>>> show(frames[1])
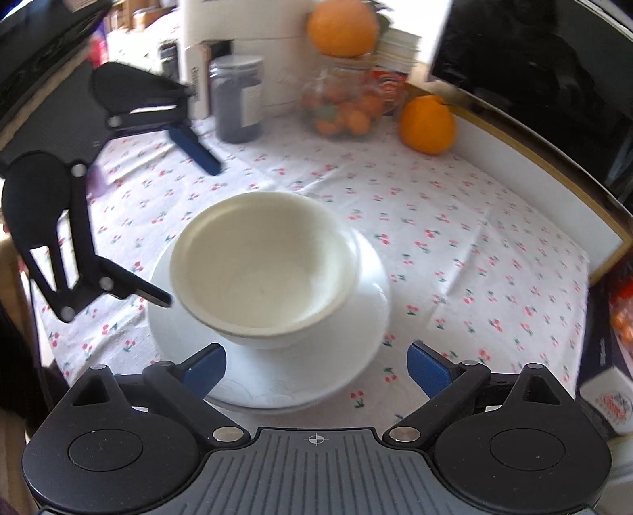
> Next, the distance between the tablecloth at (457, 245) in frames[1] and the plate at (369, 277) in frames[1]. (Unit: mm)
About 168 millimetres.
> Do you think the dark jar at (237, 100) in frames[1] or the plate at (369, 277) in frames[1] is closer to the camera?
The plate.
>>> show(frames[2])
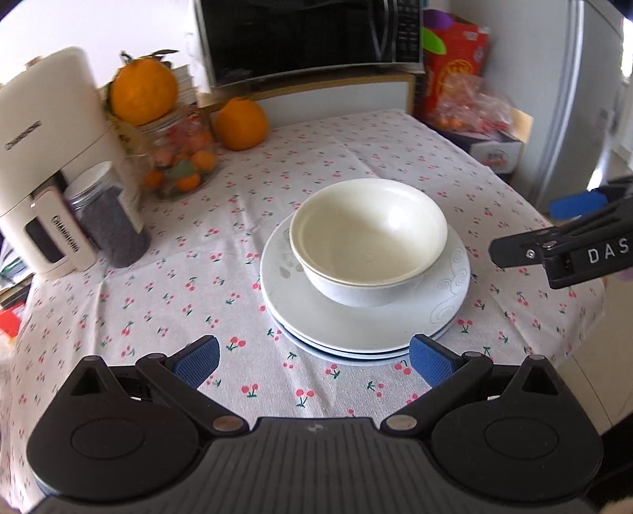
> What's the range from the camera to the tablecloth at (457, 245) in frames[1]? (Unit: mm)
About 331 millimetres.
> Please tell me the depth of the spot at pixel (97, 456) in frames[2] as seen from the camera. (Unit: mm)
About 35 millimetres.
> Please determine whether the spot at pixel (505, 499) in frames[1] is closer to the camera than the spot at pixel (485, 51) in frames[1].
Yep.
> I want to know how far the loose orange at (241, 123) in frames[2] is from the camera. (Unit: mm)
About 419 millimetres.
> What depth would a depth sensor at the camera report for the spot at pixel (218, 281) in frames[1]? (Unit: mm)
About 195 millimetres.
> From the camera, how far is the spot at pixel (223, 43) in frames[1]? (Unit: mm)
About 345 millimetres.
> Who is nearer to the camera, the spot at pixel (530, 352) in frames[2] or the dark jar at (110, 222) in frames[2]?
The spot at pixel (530, 352) in frames[2].
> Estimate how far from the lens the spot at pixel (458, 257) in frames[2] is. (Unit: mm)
About 222 millimetres.
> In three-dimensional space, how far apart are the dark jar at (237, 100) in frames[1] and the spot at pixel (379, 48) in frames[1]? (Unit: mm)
About 246 millimetres.
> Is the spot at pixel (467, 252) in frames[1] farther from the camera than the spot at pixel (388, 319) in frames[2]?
Yep.
